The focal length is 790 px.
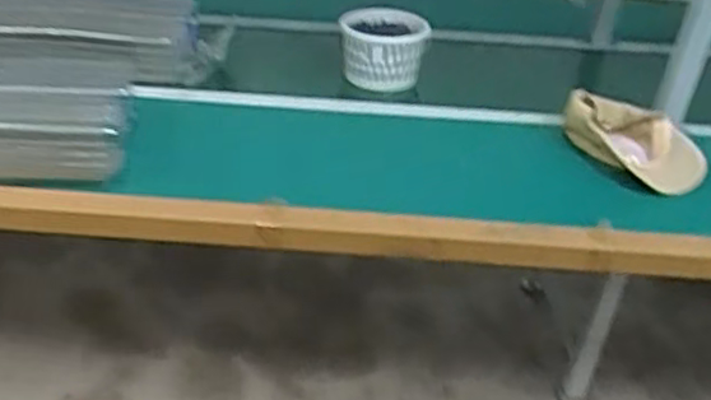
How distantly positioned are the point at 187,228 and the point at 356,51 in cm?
56.1

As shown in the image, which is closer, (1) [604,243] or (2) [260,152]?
(1) [604,243]

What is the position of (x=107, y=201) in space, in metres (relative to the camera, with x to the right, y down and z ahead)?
(-0.380, 0.003, 1.179)

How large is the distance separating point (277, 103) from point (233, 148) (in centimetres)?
14.1

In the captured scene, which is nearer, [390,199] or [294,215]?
[294,215]

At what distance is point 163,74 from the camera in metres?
1.501

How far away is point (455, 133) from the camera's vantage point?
61.09 inches

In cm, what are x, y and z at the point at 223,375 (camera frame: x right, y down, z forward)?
(-32.0, 42.3, 188.7)

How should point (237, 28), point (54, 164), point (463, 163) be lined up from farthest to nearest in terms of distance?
point (237, 28) → point (463, 163) → point (54, 164)

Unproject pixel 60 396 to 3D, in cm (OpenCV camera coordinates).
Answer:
(-70.2, 46.9, 182.3)

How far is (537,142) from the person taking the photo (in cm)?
151.2

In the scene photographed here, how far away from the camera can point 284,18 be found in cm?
184.7

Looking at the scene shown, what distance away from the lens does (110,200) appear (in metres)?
1.179

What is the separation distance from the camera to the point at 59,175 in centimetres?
116.1

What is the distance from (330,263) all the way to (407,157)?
2.092ft

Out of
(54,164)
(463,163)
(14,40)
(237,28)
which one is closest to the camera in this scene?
(54,164)

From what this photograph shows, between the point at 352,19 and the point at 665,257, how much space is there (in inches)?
29.97

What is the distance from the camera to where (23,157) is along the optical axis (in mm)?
1144

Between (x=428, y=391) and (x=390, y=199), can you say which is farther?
(x=428, y=391)

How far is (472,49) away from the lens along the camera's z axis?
189.0 cm

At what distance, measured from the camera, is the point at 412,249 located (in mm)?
1217

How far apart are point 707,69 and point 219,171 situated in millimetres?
1024

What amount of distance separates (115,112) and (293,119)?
1.407ft
